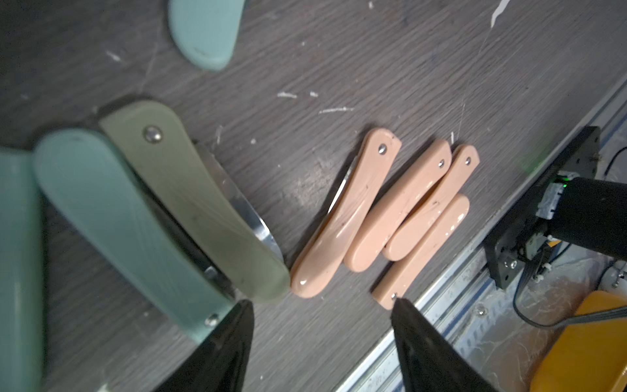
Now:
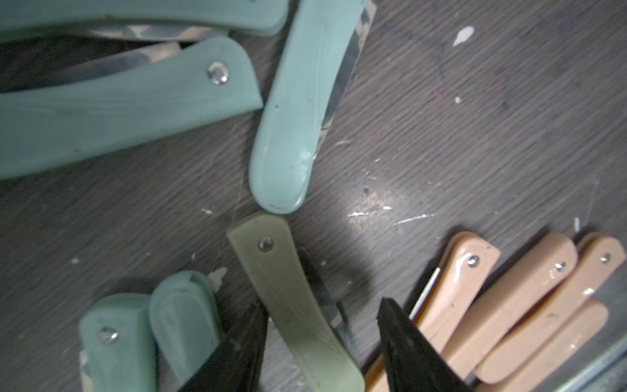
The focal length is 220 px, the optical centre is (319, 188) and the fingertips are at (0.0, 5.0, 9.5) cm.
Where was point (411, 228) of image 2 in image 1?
[334, 118]
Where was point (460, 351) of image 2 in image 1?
[372, 231]
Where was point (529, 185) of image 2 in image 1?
[422, 97]
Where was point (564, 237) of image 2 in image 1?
[443, 139]
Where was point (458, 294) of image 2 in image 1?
[371, 177]
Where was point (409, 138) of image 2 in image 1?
[332, 30]
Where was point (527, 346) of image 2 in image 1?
[421, 228]
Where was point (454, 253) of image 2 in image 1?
[368, 142]
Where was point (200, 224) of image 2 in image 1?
[106, 70]
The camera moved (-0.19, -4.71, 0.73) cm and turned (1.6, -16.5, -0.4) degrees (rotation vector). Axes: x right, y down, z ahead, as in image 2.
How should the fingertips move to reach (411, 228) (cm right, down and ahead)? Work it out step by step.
Same point in image 1: (334, 118)
Lens distortion: small
Corrected for the turn = (334, 118) rotated by (-1.6, 16.5, 0.4) degrees = (401, 121)
Disparity in y = 121 - 228 = -107 px
Pixels from centre = 121 - 188 = -67 px
Depth = (focal length × move down - pixels from centre × move ahead) / disparity = (220 × (-4.71) - (-67) × 0.73) / (-107) = (-1036.2 - (-48.91)) / (-107) = -987.29 / (-107) = 9.2 cm
Right of the camera = (x - centre x) × depth / focal length = (411 - 319) × 9.2 / 220 = 3.8 cm
Down from the camera = (y - centre y) × depth / focal length = (228 - 188) × 9.2 / 220 = 1.7 cm
From the fingertips = (right, down, depth) - fingertips = (3.8, 1.7, 9.2) - (0.0, 5.0, 9.5) = (3.8, -3.3, -0.3) cm
Is that point where the fingertips would close? no
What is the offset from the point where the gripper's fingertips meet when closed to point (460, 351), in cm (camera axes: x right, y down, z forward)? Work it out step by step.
Same point in image 1: (372, 231)
Lens distortion: small
Corrected for the turn = (372, 231) rotated by (-1.6, 16.5, 0.4) degrees = (446, 244)
Disparity in y = 244 - 351 = -107 px
Pixels from centre = 244 - 188 = 56 px
Depth = (focal length × move down - pixels from centre × move ahead) / disparity = (220 × (-4.71) - 56 × 0.73) / (-107) = (-1036.2 - 40.88) / (-107) = -1077.08 / (-107) = 10.1 cm
Right of the camera ≈ 6.5 cm
Down from the camera ≈ 7.1 cm
From the fingertips = (right, down, depth) - fingertips = (6.5, 7.1, 10.1) - (0.0, 5.0, 9.5) = (6.5, 2.1, 0.6) cm
Is that point where the fingertips would close? no
